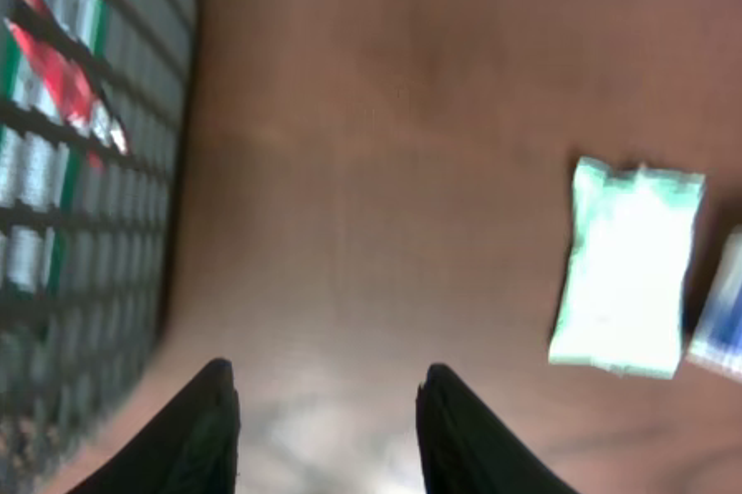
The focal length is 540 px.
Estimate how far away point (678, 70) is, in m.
0.394
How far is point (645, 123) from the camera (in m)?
0.393
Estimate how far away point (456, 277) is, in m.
0.397
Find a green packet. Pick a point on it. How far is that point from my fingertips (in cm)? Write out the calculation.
Where the fingertips would meet: at (323, 392), depth ≈ 9.5 cm
Green packet: at (616, 334), depth ≈ 37.2 cm
Ahead = object depth - fingertip depth = 37.2 - 9.5 = 27.7 cm
Right of the fingertips ≈ 20.1 cm
Down from the fingertips ≈ 5.8 cm
Straight-line distance = sqrt(ahead^2 + right^2 + down^2) = sqrt(27.7^2 + 20.1^2 + 5.8^2) = 34.7 cm
